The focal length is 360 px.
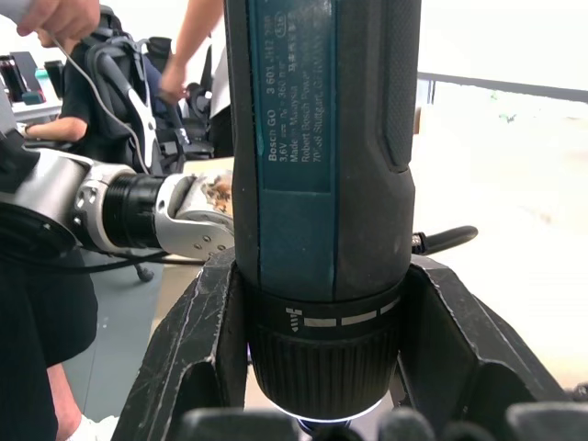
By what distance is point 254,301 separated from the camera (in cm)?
7.5

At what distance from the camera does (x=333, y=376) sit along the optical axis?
0.08m

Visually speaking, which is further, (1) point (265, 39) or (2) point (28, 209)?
(2) point (28, 209)

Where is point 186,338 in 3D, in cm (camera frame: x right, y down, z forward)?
(-1.8, 2.1, 6.0)

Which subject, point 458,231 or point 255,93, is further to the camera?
point 458,231

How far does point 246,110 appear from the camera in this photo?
0.06 meters

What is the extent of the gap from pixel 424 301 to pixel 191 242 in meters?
0.20

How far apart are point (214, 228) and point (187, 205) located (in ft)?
0.08

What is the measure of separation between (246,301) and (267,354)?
13mm

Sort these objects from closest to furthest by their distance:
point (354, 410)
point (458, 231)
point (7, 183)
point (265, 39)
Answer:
point (265, 39)
point (354, 410)
point (458, 231)
point (7, 183)

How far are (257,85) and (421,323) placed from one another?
56 millimetres

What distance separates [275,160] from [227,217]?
0.17 m

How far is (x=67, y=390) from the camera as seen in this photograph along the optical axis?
0.80 m

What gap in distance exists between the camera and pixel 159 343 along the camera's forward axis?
0.200 feet

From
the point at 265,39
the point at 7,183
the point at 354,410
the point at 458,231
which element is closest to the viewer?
the point at 265,39

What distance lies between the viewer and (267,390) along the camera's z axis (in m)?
0.09

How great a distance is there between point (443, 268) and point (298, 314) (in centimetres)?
3.2

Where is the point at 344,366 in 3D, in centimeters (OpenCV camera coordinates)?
(1.0, 3.2, 7.6)

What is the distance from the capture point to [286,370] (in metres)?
0.08

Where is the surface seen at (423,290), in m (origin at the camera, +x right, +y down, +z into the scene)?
(0.026, 0.015, 0.074)

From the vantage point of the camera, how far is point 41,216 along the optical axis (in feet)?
0.77

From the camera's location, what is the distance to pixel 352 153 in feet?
0.20

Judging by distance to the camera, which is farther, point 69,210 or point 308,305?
point 69,210
